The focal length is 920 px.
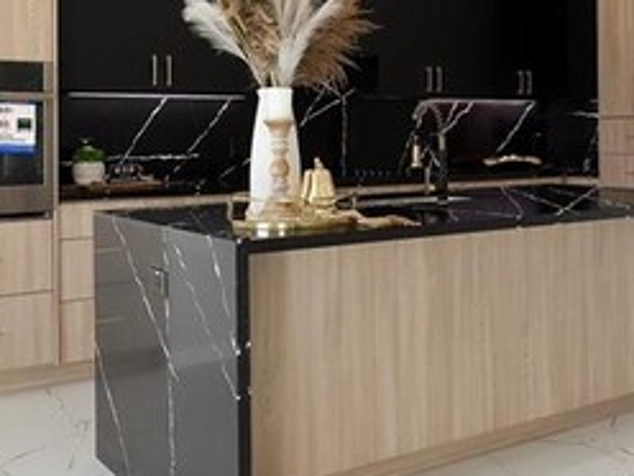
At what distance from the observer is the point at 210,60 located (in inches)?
196

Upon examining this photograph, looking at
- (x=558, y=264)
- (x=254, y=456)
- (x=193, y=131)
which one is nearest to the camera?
(x=254, y=456)

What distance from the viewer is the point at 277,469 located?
8.88 ft

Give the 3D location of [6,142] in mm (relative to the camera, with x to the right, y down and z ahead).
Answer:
(-1318, -426, 4150)

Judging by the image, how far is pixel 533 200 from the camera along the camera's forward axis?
10.7 ft

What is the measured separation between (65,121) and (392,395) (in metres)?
2.77

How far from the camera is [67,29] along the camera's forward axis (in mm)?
4581

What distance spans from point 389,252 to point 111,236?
2.92ft

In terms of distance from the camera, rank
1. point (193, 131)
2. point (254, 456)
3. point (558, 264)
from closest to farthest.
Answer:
1. point (254, 456)
2. point (558, 264)
3. point (193, 131)

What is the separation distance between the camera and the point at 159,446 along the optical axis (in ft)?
9.16

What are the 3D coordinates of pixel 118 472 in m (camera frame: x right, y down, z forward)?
(-0.61, 0.72, 3.12)

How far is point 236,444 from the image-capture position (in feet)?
7.72

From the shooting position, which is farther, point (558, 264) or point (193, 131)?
point (193, 131)

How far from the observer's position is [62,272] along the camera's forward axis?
4323 millimetres

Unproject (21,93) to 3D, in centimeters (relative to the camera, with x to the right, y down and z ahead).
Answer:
(-127, -64, 416)

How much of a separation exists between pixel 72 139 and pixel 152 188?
0.65m

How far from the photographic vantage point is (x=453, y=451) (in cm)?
317

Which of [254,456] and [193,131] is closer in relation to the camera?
[254,456]

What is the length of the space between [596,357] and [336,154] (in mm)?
2630

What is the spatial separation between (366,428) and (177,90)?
8.52 feet

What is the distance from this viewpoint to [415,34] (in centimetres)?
558

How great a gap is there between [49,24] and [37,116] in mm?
418
